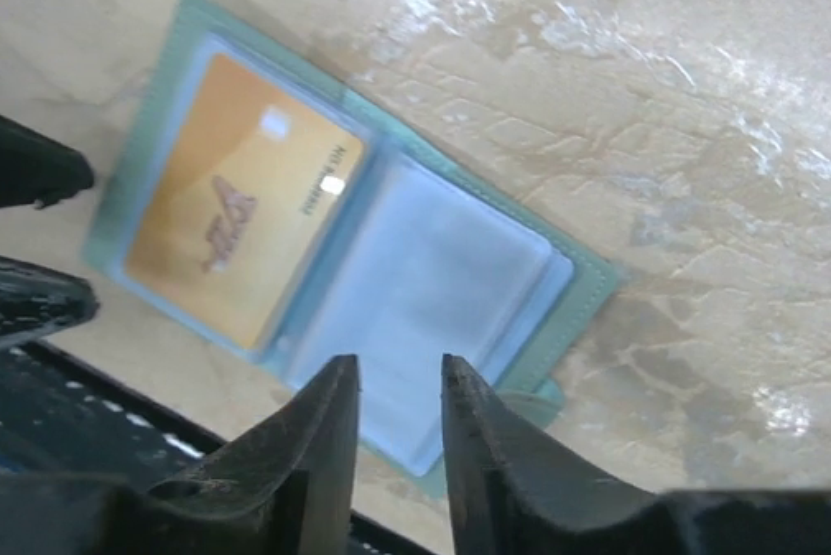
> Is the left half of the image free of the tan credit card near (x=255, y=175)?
no
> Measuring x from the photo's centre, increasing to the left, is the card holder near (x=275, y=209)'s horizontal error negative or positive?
positive
